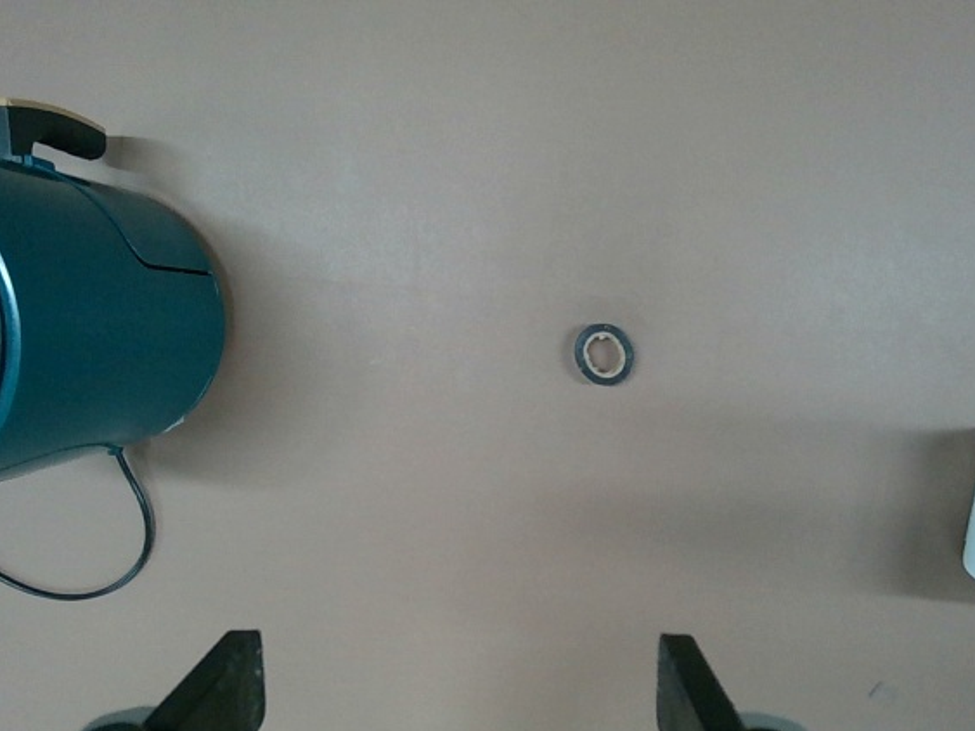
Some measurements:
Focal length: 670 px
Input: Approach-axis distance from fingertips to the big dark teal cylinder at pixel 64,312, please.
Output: 25.1 cm
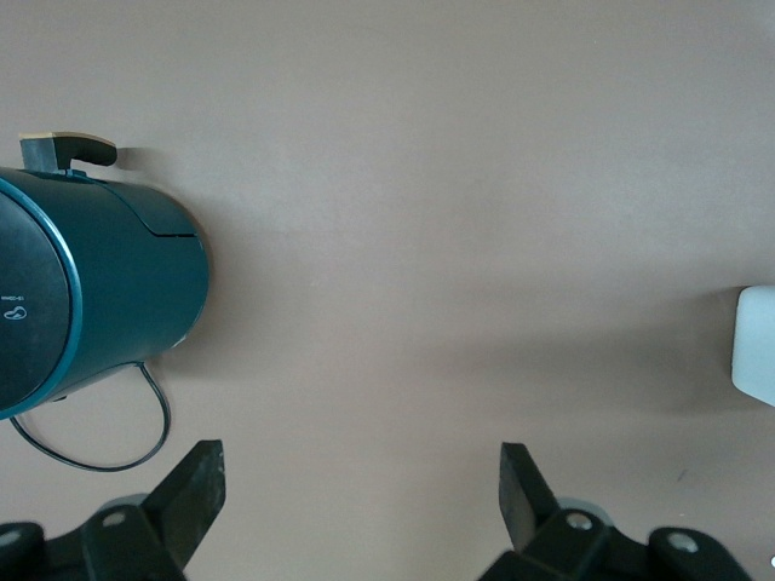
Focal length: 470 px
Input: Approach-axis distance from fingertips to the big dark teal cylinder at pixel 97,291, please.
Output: 23.7 cm
